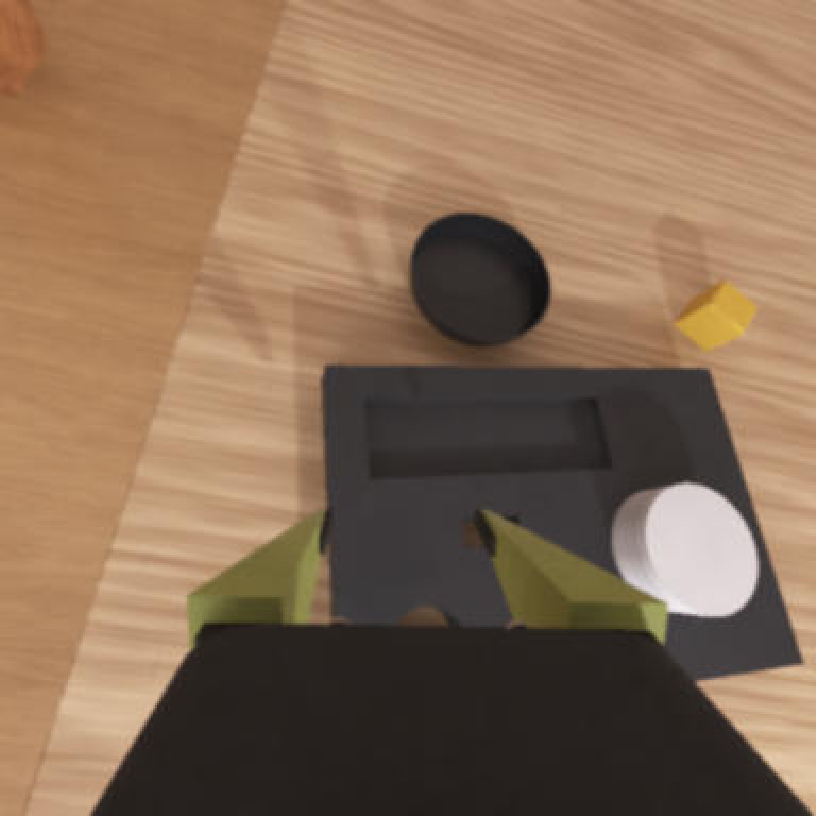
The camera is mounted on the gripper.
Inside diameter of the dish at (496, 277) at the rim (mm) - 77 mm
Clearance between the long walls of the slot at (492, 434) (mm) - 36 mm
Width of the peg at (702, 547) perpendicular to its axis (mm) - 53 mm
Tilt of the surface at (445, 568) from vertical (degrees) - 90 degrees
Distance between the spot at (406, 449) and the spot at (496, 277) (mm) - 122 mm
